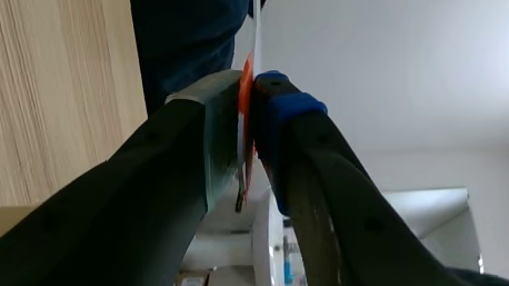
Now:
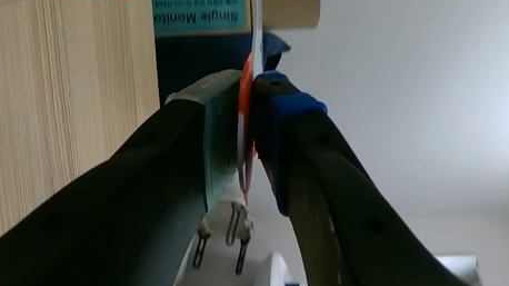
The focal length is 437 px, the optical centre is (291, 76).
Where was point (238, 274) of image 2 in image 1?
[237, 211]
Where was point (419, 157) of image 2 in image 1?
[412, 96]
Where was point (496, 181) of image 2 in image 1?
[488, 118]
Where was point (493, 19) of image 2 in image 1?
out of view
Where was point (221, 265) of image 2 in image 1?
[220, 204]
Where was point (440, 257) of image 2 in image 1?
[432, 191]
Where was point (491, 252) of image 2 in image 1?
[481, 185]
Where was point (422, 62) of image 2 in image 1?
[417, 0]
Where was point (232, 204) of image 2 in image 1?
hidden
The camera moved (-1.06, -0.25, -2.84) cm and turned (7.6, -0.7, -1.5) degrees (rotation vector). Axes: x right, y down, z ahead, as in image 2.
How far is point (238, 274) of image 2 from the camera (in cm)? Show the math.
Match in image 1: (237, 211)
Lens distortion: small
With the camera's turn undone = (237, 211) rotated by (-7.6, 0.7, 1.5) degrees = (235, 276)
Disparity in x = 235 − 238 = -3 px, too small to triangulate
Depth by eye ≈ 235.2 cm
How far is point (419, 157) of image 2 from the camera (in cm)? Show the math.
Match in image 1: (412, 96)
Lens distortion: small
With the camera's turn undone = (412, 96) rotated by (-7.6, 0.7, 1.5) degrees = (418, 158)
Disparity in x = 418 − 419 = -1 px, too small to triangulate
Depth by eye ≈ 186.0 cm
